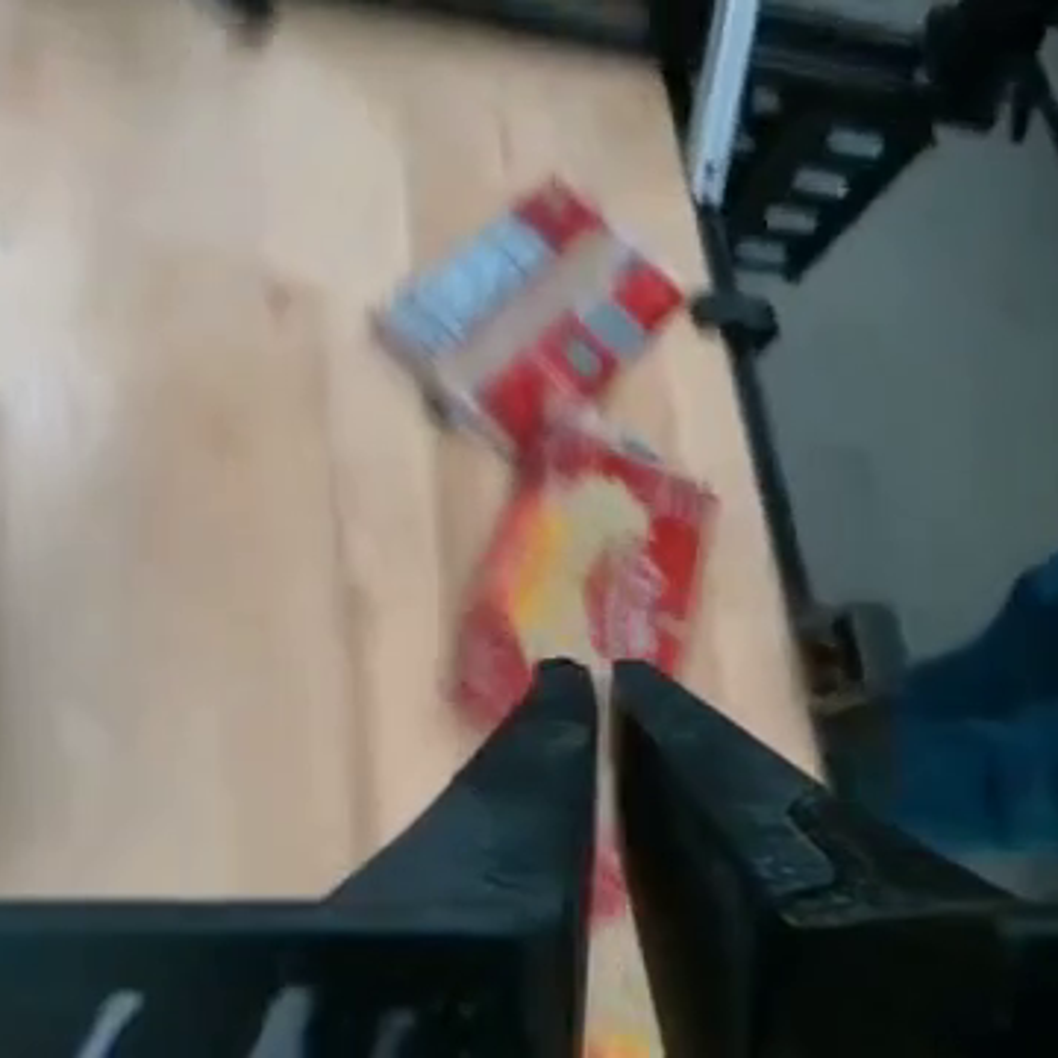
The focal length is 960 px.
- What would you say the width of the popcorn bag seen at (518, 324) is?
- That'd be about 10.9 centimeters.
